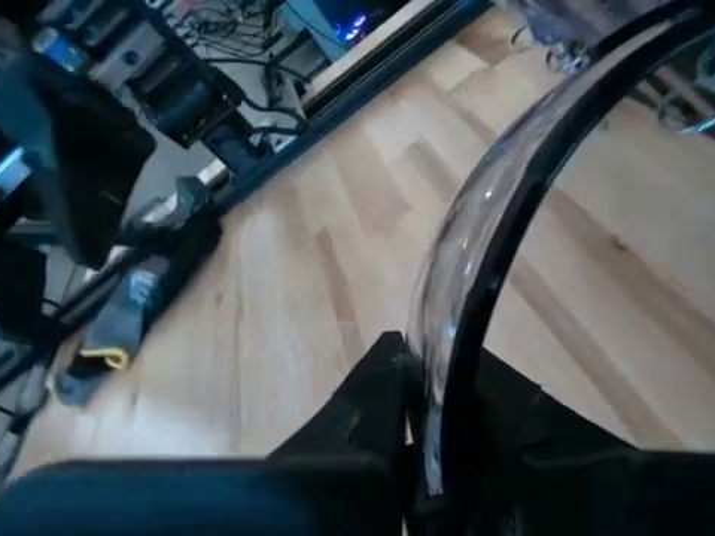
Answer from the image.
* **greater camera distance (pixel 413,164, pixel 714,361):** Pixel 413,164.
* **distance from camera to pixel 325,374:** 329 mm.
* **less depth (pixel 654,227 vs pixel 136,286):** Pixel 654,227.
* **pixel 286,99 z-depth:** 593 mm.
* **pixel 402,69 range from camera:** 533 mm.
